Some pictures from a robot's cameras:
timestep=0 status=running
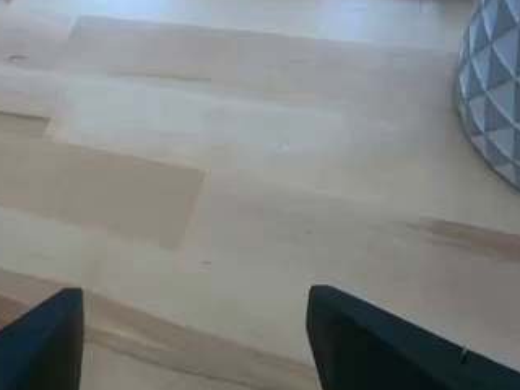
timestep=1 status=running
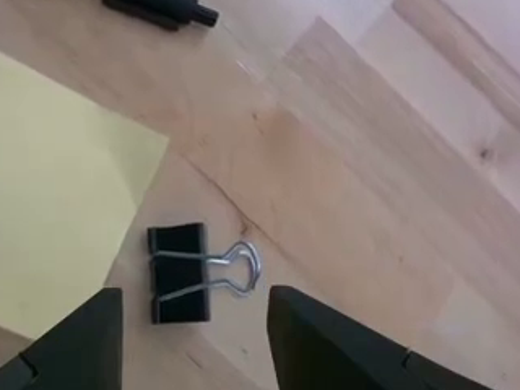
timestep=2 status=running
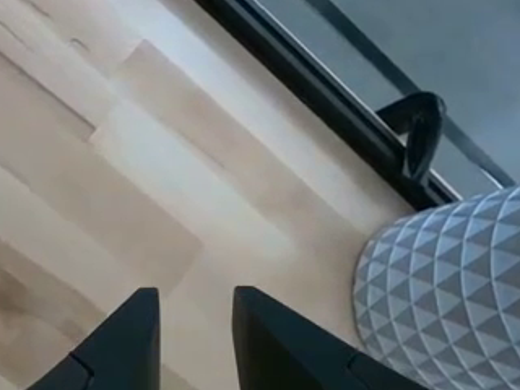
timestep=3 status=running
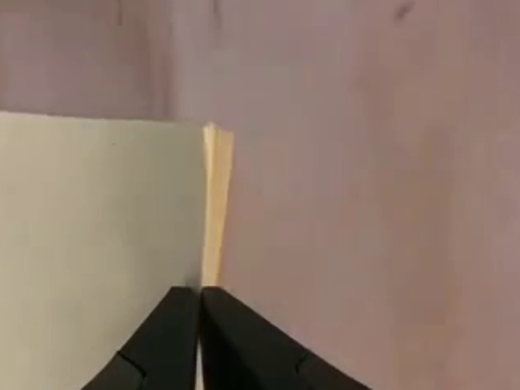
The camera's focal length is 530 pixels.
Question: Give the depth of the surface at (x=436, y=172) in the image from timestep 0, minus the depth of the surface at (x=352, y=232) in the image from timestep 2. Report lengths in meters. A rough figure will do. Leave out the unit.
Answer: -0.15

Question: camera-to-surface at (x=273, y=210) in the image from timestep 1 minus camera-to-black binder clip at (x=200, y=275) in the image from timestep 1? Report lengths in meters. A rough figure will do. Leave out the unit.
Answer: 0.03

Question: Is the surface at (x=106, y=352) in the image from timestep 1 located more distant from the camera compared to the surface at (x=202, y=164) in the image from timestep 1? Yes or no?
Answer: No.

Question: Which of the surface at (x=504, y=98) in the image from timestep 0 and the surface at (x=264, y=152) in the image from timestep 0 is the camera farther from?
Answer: surface at (x=264, y=152) in the image from timestep 0

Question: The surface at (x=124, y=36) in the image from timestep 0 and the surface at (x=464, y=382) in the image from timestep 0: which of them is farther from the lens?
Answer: surface at (x=124, y=36) in the image from timestep 0

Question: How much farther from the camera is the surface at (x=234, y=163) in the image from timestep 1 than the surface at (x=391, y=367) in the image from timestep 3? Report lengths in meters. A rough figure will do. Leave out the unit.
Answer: 0.07

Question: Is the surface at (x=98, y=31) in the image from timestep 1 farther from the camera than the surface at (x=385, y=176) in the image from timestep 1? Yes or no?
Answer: No.

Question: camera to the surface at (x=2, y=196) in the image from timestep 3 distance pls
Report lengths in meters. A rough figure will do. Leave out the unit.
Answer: 0.11

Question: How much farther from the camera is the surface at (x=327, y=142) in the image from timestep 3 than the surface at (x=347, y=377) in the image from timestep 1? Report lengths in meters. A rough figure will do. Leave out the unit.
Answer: 0.05

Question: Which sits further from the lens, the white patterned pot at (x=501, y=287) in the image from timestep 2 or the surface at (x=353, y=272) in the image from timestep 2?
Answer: surface at (x=353, y=272) in the image from timestep 2

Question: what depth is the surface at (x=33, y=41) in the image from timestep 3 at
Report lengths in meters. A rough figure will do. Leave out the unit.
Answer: 0.12

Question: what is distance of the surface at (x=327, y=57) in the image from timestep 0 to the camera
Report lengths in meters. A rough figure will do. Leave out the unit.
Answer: 0.29

